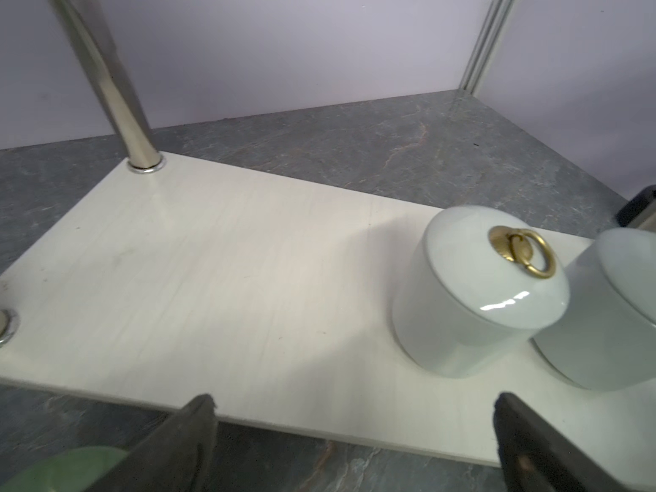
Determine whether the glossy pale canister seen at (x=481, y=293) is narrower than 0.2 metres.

yes

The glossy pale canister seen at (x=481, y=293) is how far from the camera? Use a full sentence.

From where the picture was taken, the glossy pale canister seen at (x=481, y=293) is about 12.7 centimetres away.

